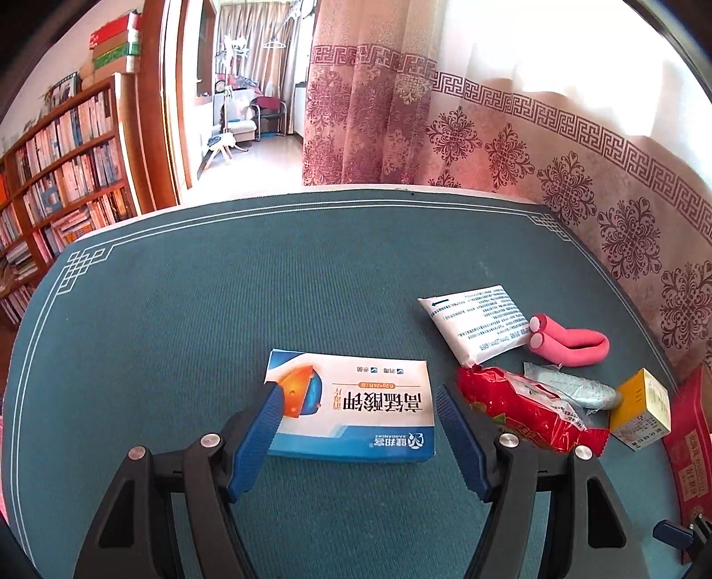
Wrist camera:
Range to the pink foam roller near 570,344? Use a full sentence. The z-distance from the camera to the pink foam roller near 570,344 is 17.3 centimetres.
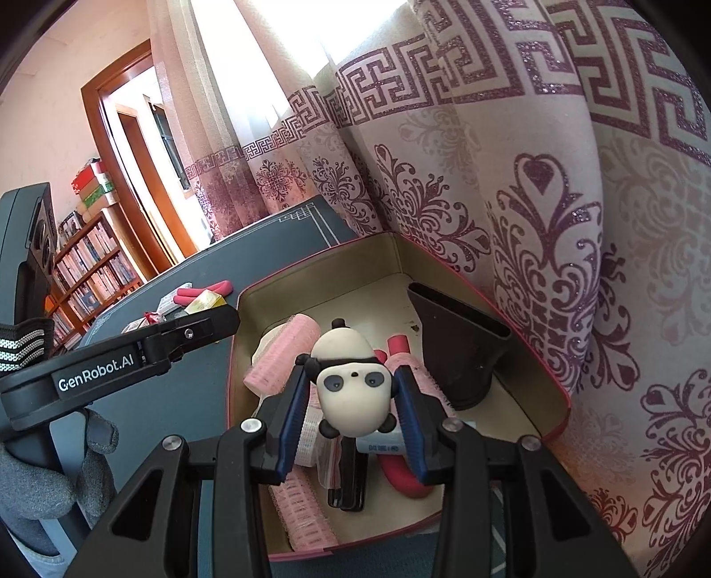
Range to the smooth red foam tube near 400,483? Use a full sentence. The z-distance from the camera to the smooth red foam tube near 400,483 is 12.8 centimetres.
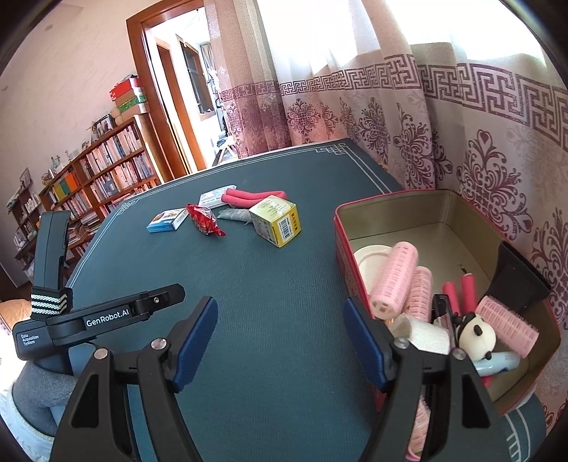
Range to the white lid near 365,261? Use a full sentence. The z-distance from the camera to the white lid near 365,261 is 21.0 centimetres.
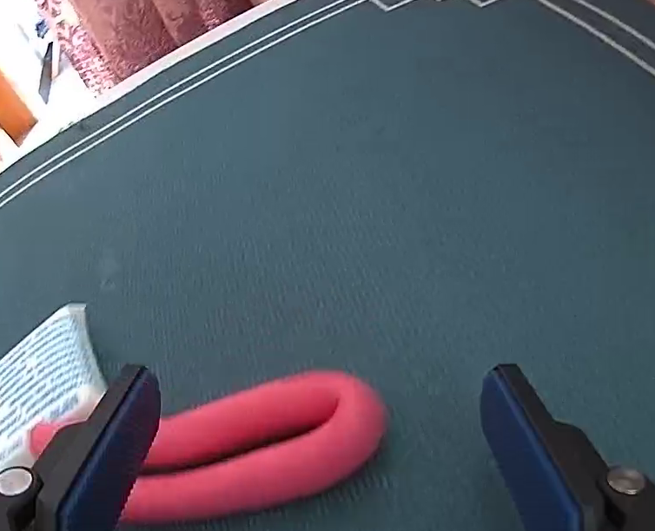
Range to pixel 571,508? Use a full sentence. The z-distance from the camera to pixel 571,508 is 6.9 centimetres.
